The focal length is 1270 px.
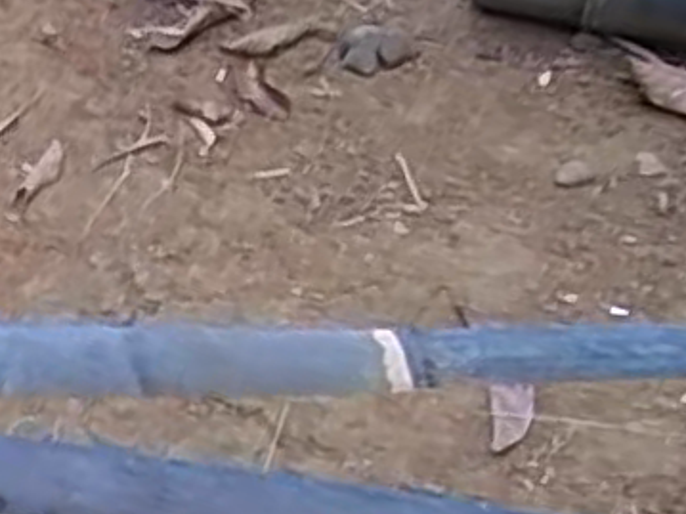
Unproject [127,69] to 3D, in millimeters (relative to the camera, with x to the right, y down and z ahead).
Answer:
(-165, -143, 960)

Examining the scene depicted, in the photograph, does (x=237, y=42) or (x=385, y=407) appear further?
(x=237, y=42)

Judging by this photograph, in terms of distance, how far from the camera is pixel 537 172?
0.867 m

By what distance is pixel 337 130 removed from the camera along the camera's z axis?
91.7 centimetres

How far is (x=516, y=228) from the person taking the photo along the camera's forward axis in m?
0.831

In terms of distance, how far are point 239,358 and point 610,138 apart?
1.658 ft

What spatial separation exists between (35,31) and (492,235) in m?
0.403

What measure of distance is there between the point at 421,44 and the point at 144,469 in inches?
24.24

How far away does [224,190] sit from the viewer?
34.43 inches

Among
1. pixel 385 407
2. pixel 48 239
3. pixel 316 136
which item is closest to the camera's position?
pixel 385 407

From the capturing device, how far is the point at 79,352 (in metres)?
0.433

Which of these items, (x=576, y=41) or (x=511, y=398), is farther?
(x=576, y=41)

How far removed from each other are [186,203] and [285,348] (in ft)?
1.332

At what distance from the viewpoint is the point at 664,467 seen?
0.688 m

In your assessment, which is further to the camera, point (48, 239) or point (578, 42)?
point (578, 42)

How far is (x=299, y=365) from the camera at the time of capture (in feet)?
1.530

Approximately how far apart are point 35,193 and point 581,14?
422mm

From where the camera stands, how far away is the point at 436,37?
3.217 ft

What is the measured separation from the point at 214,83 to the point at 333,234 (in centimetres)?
18.7

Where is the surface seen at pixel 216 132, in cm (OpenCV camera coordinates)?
(-9.2, -9.0, 91.8)

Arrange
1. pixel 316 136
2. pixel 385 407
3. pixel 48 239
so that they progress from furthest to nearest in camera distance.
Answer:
pixel 316 136
pixel 48 239
pixel 385 407

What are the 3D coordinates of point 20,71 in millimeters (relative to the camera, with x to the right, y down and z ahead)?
(-245, -140, 952)

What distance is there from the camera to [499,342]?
1.671ft
